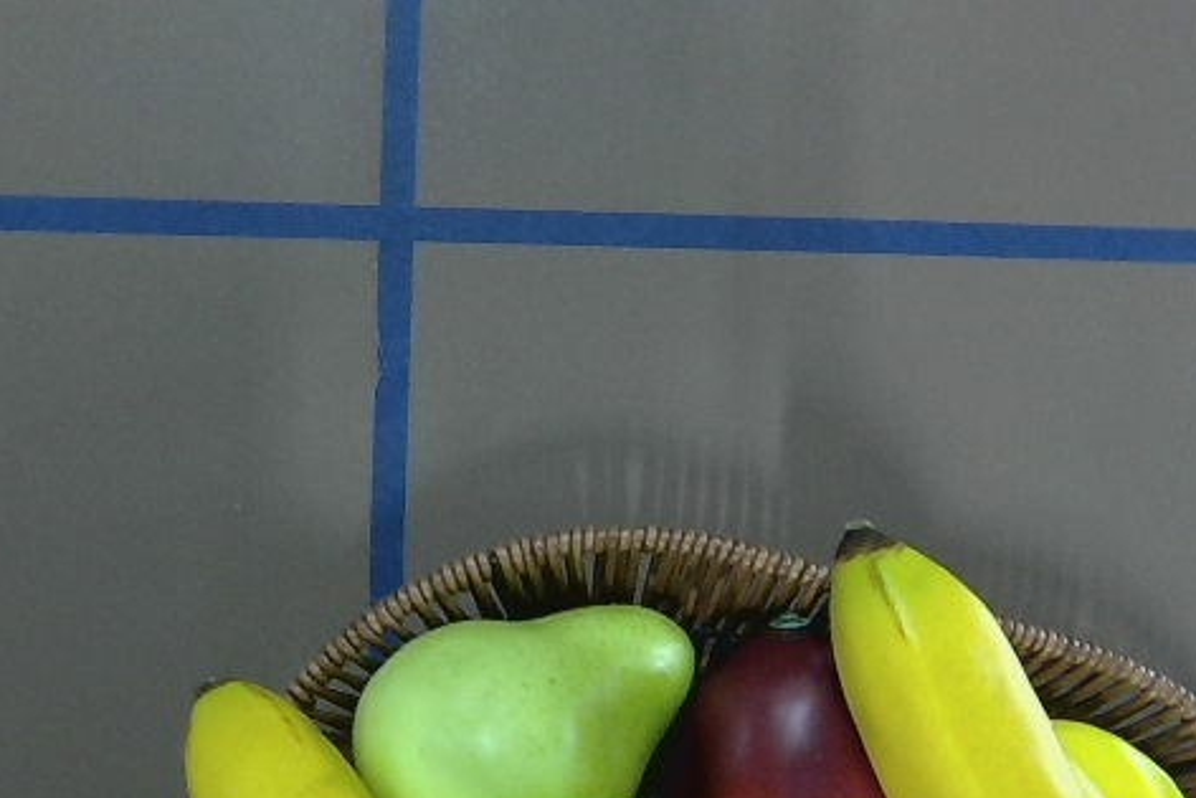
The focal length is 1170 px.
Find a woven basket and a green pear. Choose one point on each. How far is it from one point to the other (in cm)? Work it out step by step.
Woven basket: at (548, 566), depth ≈ 27.9 cm
Green pear: at (510, 718), depth ≈ 25.2 cm
Gap across the image ≈ 3.2 cm
Depth gap = 27.9 - 25.2 = 2.7 cm
Straight-line distance = √(gap across the image² + depth gap²) = √(3.2² + 2.7²) = 4.2 cm
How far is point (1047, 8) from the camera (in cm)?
33.7
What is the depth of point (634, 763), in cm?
25.7
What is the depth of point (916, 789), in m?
0.24
